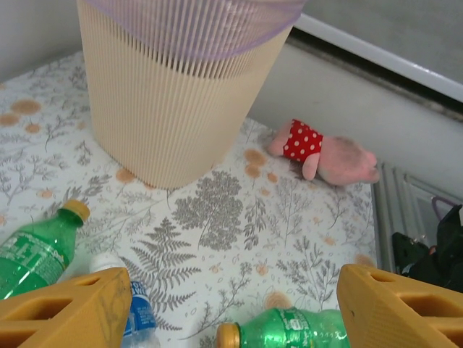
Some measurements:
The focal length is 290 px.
Relative to the gripper's fingertips, which is closer, the green bottle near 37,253 or the blue label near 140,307?
=> the blue label
Measured directly from the gripper's fingertips, is the yellow cap near 74,206 more than 70 cm away? Write 1 for yes and 0 for no.
=> 0
